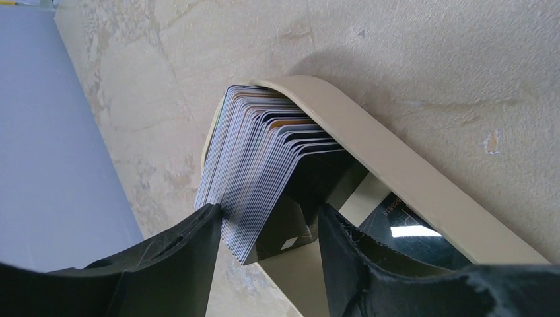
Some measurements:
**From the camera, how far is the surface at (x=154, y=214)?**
roughly 35.8 cm

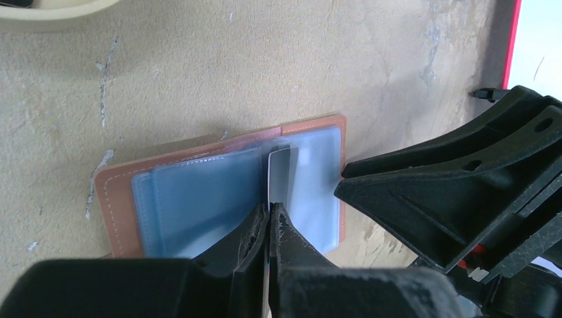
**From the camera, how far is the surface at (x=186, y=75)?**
roughly 13.1 cm

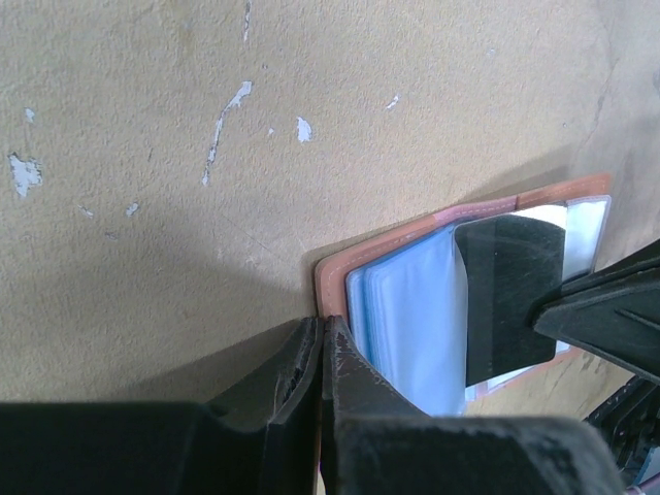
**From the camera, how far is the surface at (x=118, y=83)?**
roughly 10.3 cm

